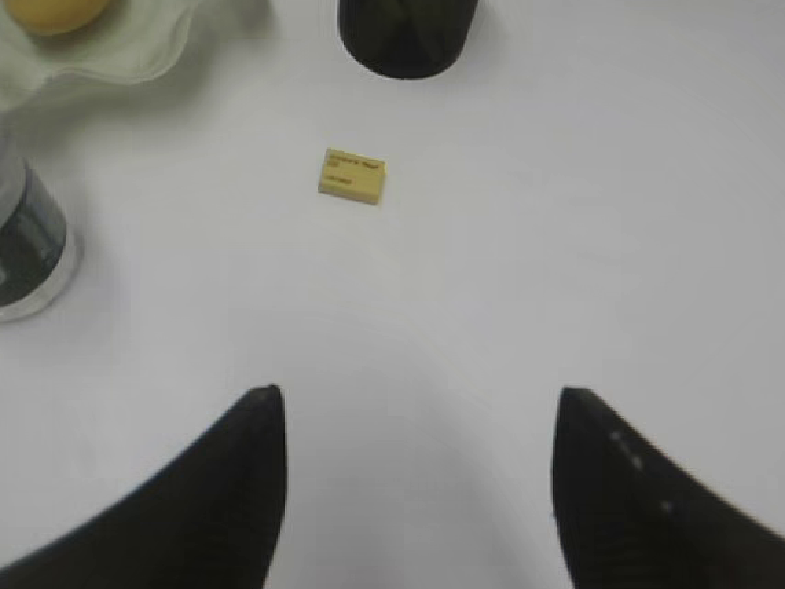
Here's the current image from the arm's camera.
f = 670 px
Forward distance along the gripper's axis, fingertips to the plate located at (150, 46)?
Estimated 10.0 in.
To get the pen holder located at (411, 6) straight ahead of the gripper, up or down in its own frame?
Go up.
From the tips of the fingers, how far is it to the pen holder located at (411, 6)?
Approximately 10.7 in.
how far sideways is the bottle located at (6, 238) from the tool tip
From here, 5.9 in to the left.
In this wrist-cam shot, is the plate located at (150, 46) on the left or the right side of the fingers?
left
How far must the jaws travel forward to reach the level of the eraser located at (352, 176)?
That'd be 9.2 in.
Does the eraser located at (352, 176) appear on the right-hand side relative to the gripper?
No
